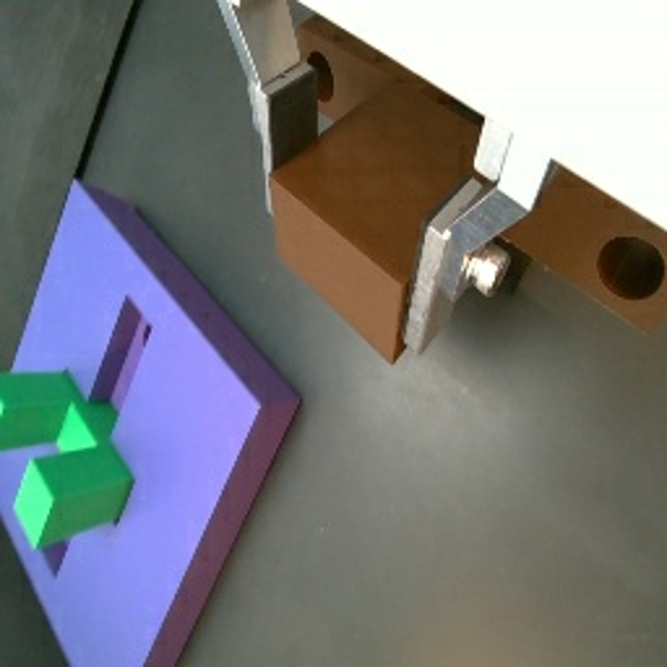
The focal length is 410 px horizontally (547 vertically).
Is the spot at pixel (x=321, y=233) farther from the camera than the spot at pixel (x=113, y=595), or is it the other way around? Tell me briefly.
The spot at pixel (x=113, y=595), I'd say.
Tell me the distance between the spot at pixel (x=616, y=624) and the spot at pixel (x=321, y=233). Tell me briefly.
I get 21.4 centimetres.
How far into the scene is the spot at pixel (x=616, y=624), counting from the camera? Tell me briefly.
20.9 centimetres, roughly.
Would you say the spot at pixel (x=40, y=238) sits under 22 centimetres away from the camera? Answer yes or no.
No.
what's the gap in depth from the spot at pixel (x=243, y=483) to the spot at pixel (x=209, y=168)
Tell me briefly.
Something like 6.5 centimetres.
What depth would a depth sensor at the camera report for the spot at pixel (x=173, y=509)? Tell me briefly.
Looks like 27.3 centimetres.
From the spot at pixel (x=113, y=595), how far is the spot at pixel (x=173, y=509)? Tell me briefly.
Estimated: 7.9 centimetres.
